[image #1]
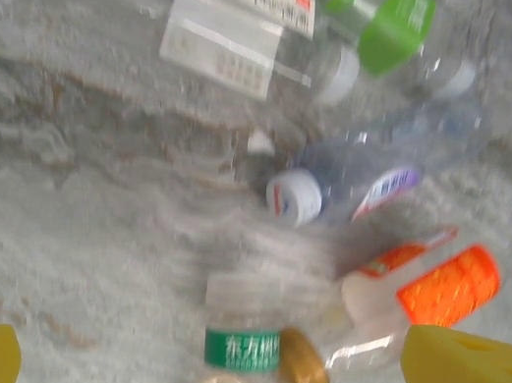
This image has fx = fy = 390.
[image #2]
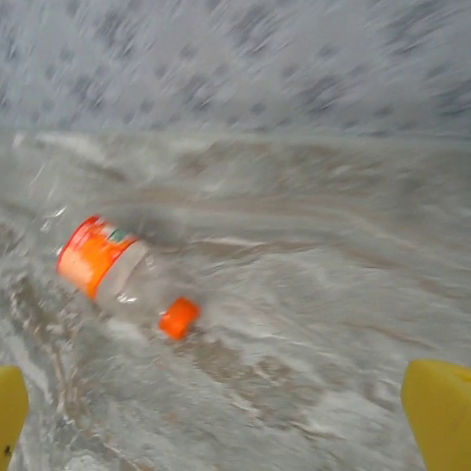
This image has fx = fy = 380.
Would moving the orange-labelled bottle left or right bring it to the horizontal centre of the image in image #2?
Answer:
Right
